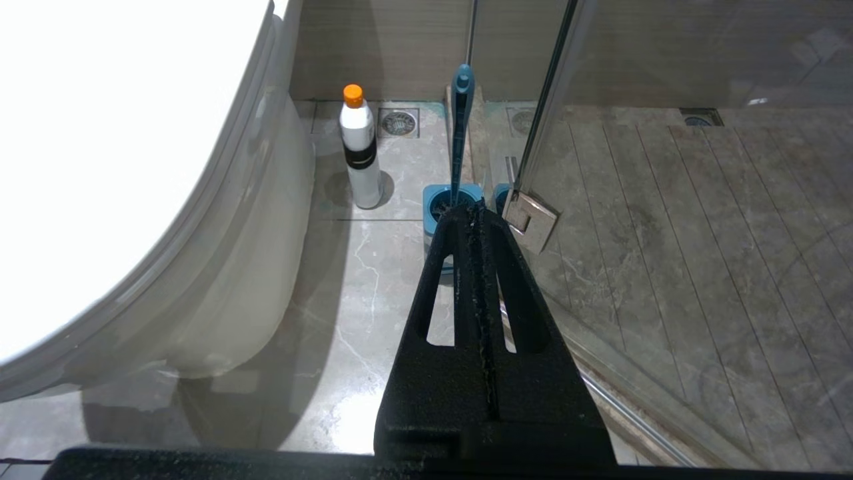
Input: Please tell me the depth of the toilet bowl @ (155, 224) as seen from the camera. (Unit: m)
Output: The toilet bowl @ (155, 224) sits about 0.342 m away.
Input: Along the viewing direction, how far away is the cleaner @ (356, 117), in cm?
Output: Somewhere near 66.8 cm.
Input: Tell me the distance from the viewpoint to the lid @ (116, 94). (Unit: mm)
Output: Around 438 mm.
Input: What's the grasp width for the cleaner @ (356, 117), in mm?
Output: I'd estimate 52 mm.
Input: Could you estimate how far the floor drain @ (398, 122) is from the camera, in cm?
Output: Its depth is about 93.8 cm.
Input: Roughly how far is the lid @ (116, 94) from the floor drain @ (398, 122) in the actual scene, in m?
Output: My estimate is 0.572 m.
